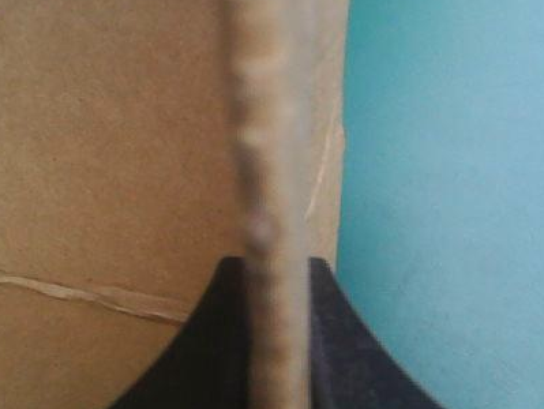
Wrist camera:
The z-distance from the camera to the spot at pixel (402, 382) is 3.3 inches.
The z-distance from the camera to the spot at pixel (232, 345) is 3.6 inches.
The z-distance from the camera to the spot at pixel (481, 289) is 13.3 inches.
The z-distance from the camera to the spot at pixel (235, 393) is 3.2 inches.
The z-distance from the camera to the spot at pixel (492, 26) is 14.7 inches.
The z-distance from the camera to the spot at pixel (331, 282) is 4.4 inches.
